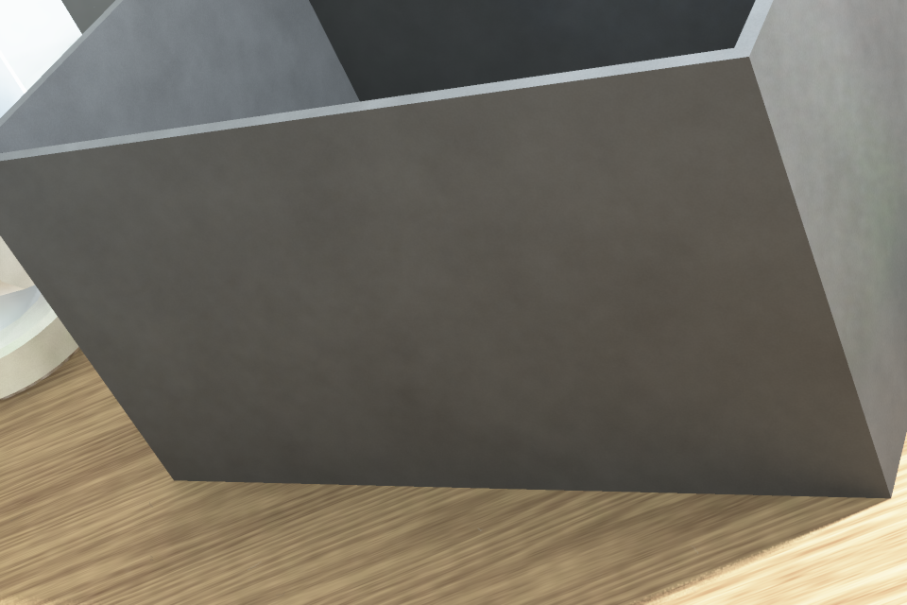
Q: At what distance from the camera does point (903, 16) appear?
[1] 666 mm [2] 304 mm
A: 1
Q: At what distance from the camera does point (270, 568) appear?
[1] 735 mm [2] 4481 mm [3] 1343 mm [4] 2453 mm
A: 1
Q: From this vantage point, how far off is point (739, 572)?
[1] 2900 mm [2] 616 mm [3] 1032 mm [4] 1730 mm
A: 2
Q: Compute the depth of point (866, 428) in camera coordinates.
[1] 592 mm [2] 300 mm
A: 1
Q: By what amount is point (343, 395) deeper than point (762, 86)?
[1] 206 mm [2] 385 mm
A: 1
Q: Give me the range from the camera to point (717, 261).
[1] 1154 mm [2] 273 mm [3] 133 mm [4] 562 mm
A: 4
